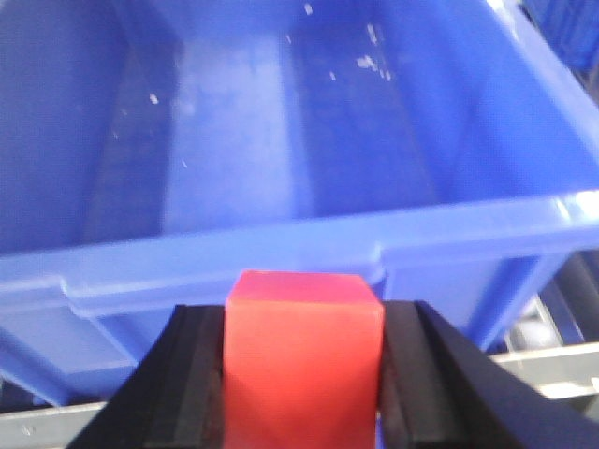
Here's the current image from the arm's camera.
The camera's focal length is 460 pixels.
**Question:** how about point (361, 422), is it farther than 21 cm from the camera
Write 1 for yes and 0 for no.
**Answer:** 0

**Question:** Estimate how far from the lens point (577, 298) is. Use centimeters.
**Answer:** about 39.0 cm

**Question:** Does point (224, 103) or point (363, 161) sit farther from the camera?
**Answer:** point (224, 103)

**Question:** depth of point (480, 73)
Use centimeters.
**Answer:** about 30.9 cm

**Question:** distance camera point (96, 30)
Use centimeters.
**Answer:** about 49.7 cm

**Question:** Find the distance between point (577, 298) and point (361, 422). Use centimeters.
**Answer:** about 36.1 cm

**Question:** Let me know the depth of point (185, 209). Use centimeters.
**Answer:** about 42.5 cm

